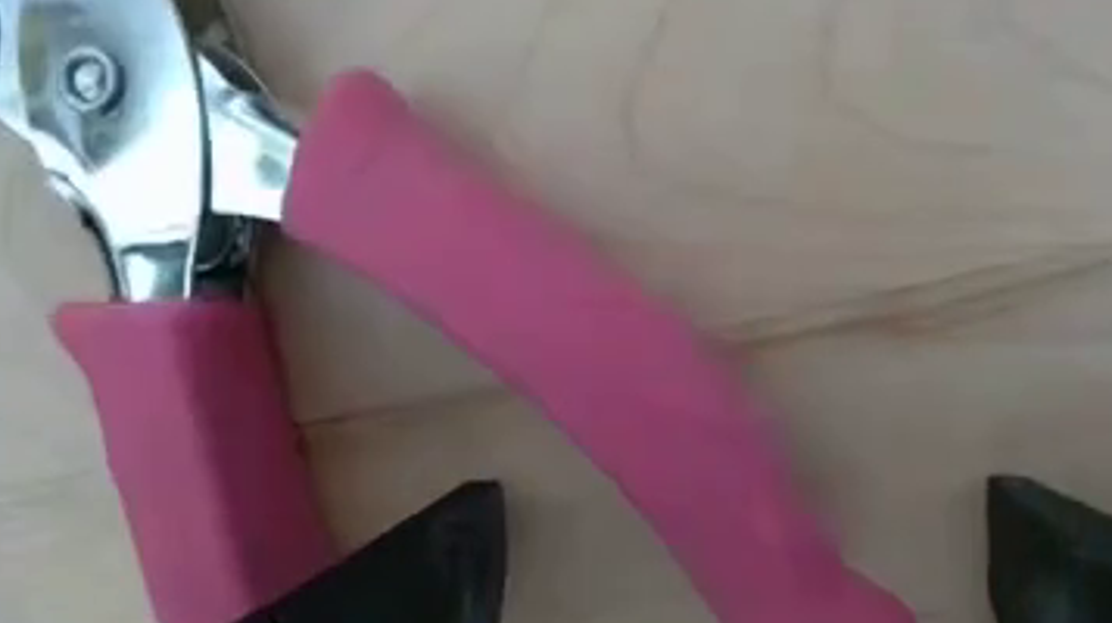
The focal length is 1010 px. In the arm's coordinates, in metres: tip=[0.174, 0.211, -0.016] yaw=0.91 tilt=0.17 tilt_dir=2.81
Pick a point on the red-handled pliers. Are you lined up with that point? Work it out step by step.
Red-handled pliers: at (549, 359)
Going straight down, the gripper lands at: (743, 513)
Error right in the picture ≈ -0.017 m
Error up in the picture ≈ 0.021 m
Picture right, in the arm's axes = (cos(yaw), sin(yaw)) = (cos(0.91), sin(0.91)) = (0.614, 0.790)
Picture up, in the arm's axes = (-sin(yaw), cos(yaw)) = (-0.790, 0.614)
Move = error right × picture right + error up × picture up = -0.017 × (0.614, 0.790) + 0.021 × (-0.790, 0.614) = (-0.027, -0.001) m
New position = tip + move = (0.174, 0.211) + (-0.027, -0.001) = (0.147, 0.210) m
Distance to move = √((-0.027)² + (-0.001)²) = 0.027 m
Lined up (within 0.02 m)? 0.027 ≥ 0.02, so no
